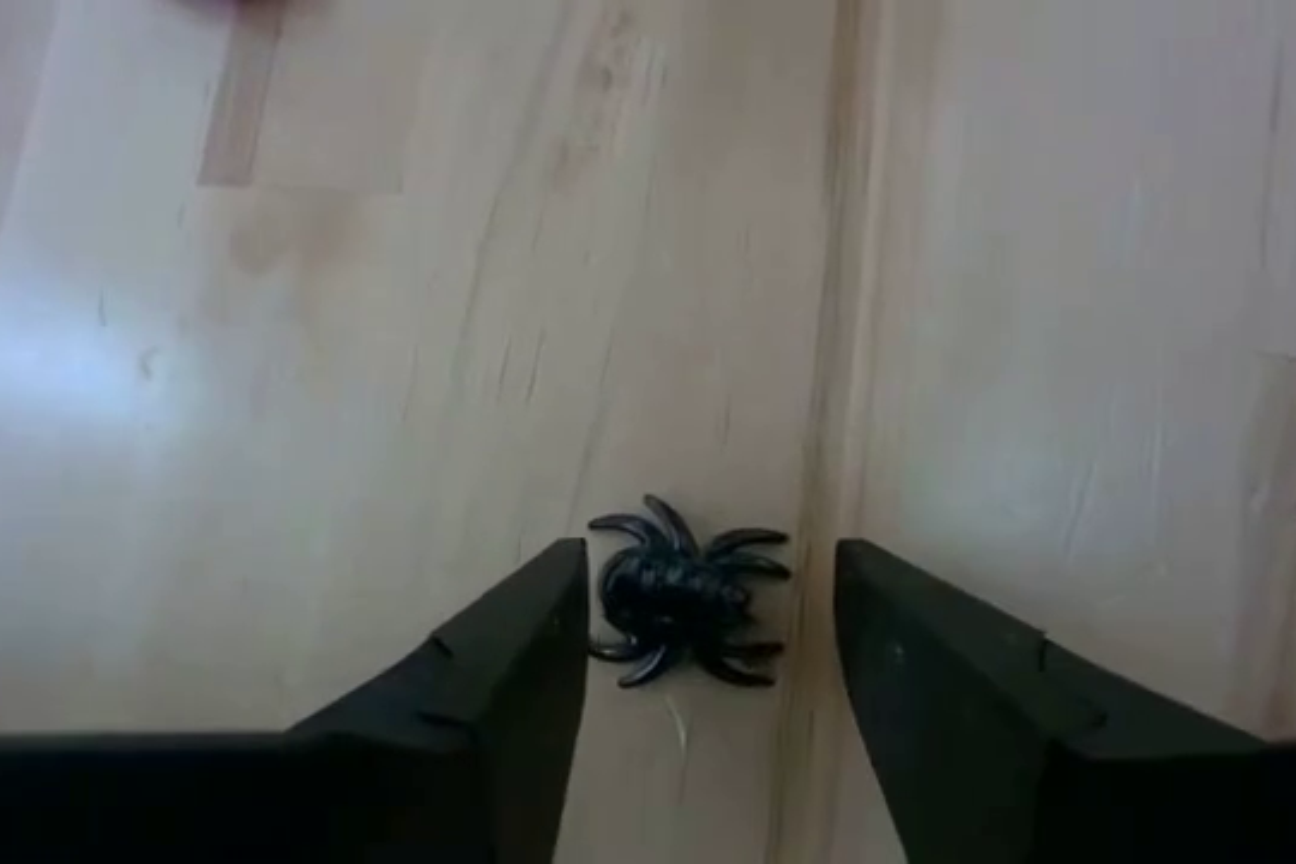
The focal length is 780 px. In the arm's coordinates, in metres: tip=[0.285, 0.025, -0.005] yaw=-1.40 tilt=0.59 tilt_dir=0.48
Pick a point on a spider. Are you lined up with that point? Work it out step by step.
Spider: at (675, 598)
Spot straight below the gripper: (716, 574)
Gap right in the image ≈ -0.006 m
Gap up in the image ≈ -0.003 m
Image right, in the arm's axes = (cos(yaw), sin(yaw)) = (cos(-1.40), sin(-1.40)) = (0.170, -0.985)
Image up, in the arm's axes = (-sin(yaw), cos(yaw)) = (0.985, 0.170)
Move = gap right × image right + gap up × image up = -0.006 × (0.170, -0.985) + (-0.003) × (0.985, 0.170) = (-0.004, 0.005) m
Target = tip + move = (0.285, 0.025) + (-0.004, 0.005) = (0.281, 0.030) m
Distance to move = √((-0.004)² + 0.005²) = 0.006 m
Lined up (within 0.02 m)? 0.006 < 0.02, so yes
